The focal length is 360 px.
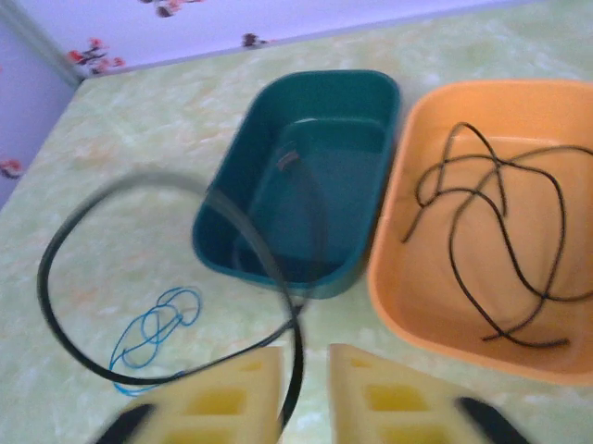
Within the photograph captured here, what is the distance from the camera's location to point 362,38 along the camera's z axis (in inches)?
19.86

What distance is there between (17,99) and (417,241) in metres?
0.740

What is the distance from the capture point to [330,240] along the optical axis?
35.8cm

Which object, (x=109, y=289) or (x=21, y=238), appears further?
(x=21, y=238)

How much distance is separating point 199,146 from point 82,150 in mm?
230

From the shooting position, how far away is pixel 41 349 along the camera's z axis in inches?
15.92

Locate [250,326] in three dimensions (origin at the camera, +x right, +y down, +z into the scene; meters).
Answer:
(-0.046, 0.098, 0.343)

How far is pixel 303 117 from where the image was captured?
44.0cm

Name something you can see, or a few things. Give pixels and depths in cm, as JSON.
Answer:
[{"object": "orange tray", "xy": [409, 278], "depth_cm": 31.5}]

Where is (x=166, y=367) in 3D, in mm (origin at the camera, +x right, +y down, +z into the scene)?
(-129, 141, 348)

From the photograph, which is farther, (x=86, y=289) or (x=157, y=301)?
(x=86, y=289)

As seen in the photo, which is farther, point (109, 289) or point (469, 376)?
point (109, 289)

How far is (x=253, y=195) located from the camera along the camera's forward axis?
1.333 feet

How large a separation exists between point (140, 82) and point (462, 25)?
20.32 inches

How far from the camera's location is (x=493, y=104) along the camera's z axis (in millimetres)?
330

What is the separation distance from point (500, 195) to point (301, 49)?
36.0 centimetres

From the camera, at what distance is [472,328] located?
28.2cm

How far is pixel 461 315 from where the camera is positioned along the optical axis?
0.289 m
